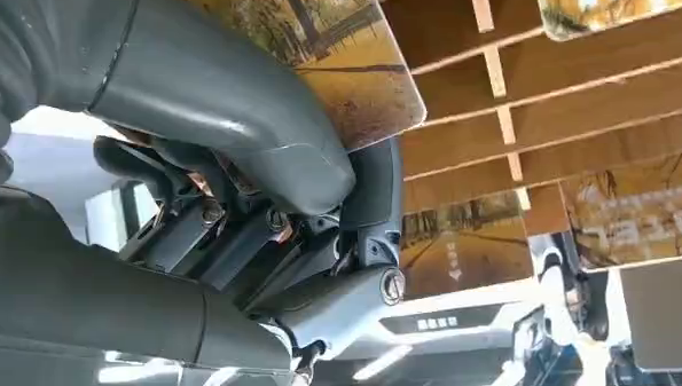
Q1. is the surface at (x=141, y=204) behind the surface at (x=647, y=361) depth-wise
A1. Yes

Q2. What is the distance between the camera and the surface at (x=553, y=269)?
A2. ~1.96 meters

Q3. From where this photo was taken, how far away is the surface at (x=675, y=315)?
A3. ~0.28 meters

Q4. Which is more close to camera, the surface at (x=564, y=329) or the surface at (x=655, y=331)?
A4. The surface at (x=655, y=331)

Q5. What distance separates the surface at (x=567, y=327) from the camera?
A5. ~1.94 meters

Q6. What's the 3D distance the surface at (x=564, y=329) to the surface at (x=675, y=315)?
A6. ~1.87 meters

